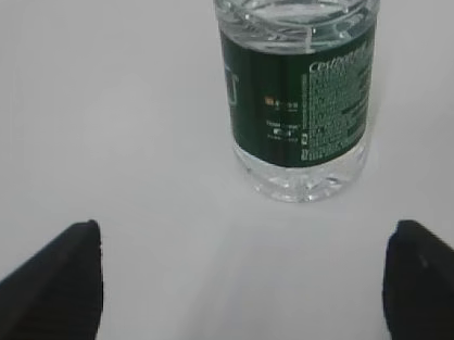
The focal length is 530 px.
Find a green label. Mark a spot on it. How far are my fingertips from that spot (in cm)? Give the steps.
Where the fingertips would meet: at (239, 243), depth ≈ 12.1 cm
Green label: at (299, 106), depth ≈ 18.9 cm
Forward = object depth - fingertip depth = 18.9 - 12.1 = 6.8 cm
Right of the fingertips ≈ 2.1 cm
Down from the fingertips ≈ -3.4 cm
Distance = √(forward² + right² + down²) = √(6.8² + 2.1² + (-3.4)²) = 7.9 cm
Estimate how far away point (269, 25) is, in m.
0.172
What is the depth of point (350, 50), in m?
0.180
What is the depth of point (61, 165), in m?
0.259
